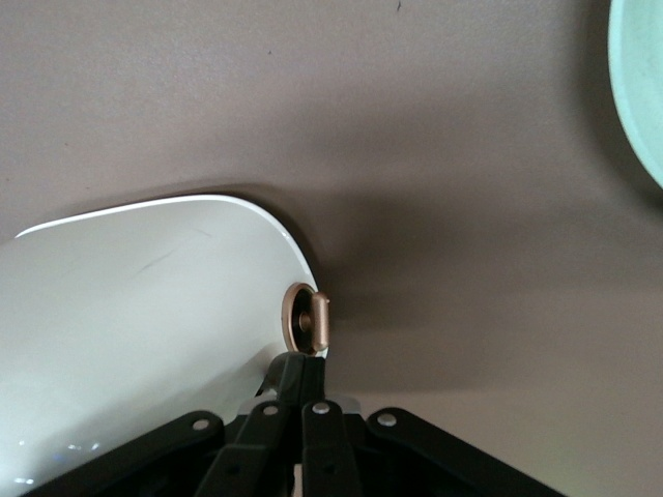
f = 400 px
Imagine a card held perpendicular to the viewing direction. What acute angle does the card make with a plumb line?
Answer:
58°
